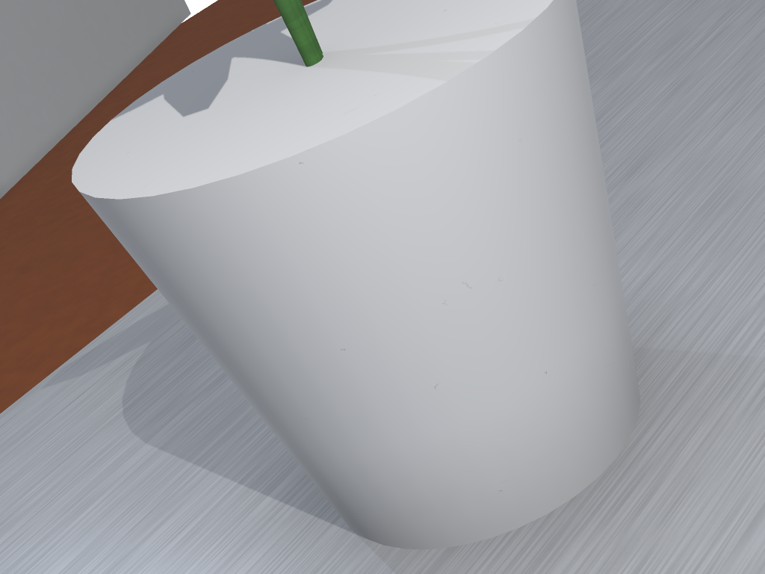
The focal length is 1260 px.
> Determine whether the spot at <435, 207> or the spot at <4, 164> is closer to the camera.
The spot at <435, 207>
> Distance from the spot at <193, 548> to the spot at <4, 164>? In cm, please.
About 422.6 centimeters
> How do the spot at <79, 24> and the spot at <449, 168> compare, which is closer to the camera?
The spot at <449, 168>
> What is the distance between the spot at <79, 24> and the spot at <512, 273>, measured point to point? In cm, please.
About 500.0 centimeters
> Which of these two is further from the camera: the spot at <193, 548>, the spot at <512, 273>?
The spot at <193, 548>
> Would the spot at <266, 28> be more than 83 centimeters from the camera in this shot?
No
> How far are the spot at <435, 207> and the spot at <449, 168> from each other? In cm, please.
About 0.9 centimeters
